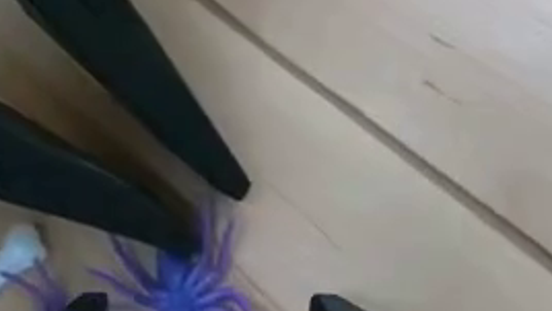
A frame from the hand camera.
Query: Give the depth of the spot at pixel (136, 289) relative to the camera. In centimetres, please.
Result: 13cm.
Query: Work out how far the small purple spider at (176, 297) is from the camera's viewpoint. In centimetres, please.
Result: It's 12cm away.
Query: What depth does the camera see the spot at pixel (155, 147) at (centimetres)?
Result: 13cm or so.
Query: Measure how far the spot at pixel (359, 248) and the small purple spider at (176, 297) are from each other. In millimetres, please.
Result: Around 35mm.
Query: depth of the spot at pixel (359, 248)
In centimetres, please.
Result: The spot at pixel (359, 248) sits about 12cm away.
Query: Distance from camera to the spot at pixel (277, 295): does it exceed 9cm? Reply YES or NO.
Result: YES
